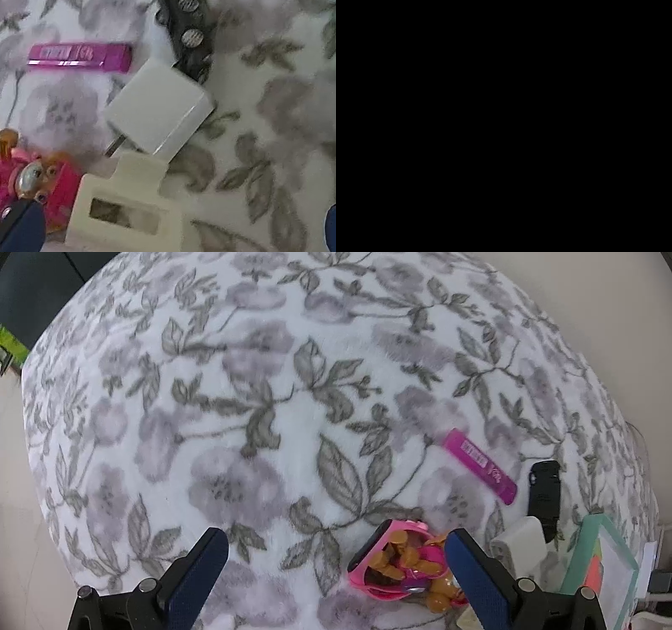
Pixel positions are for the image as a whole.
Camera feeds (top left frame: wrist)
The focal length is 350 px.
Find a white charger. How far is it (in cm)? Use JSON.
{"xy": [160, 111], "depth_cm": 16.9}
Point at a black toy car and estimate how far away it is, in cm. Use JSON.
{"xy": [185, 32], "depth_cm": 17.6}
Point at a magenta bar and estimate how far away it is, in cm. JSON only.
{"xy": [80, 57], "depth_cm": 21.5}
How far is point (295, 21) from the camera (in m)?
0.199
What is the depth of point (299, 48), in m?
0.191
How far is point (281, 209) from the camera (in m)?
0.160
